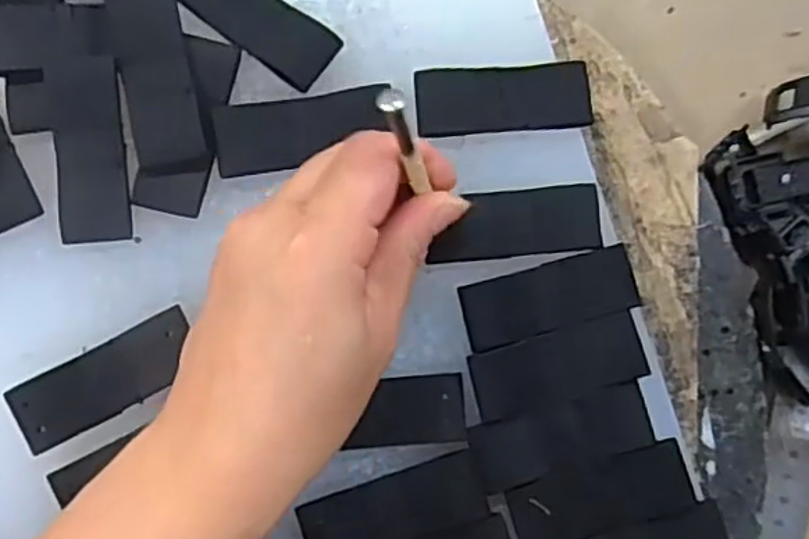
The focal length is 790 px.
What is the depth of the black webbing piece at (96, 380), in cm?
28.4
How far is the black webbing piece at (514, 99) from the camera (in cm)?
30.5
